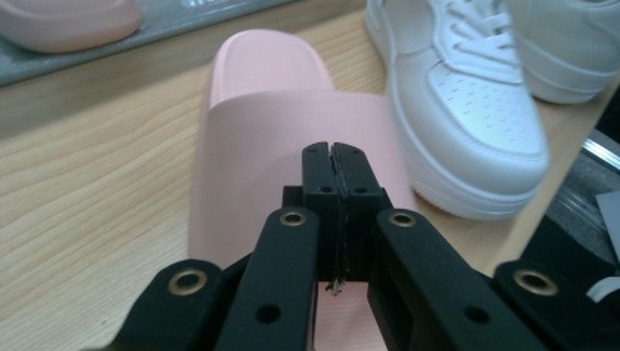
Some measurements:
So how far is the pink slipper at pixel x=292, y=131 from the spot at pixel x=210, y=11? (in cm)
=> 21.3 cm
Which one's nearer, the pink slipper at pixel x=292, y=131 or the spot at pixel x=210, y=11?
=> the pink slipper at pixel x=292, y=131
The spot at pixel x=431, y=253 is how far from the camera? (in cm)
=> 6.4 cm
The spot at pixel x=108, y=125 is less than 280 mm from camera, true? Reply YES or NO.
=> YES
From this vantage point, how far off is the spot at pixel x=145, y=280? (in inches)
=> 6.1 in
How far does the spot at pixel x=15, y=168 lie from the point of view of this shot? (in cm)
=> 17.5 cm
